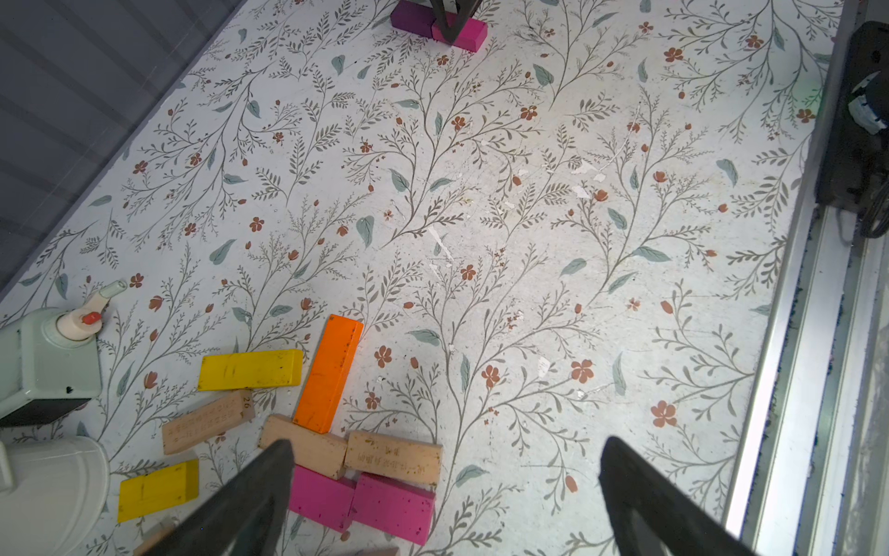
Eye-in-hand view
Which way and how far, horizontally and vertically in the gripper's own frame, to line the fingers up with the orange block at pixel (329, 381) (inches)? 3.8 in to the left, 4.1 in down
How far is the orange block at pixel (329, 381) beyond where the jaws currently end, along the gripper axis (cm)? 13.6 cm
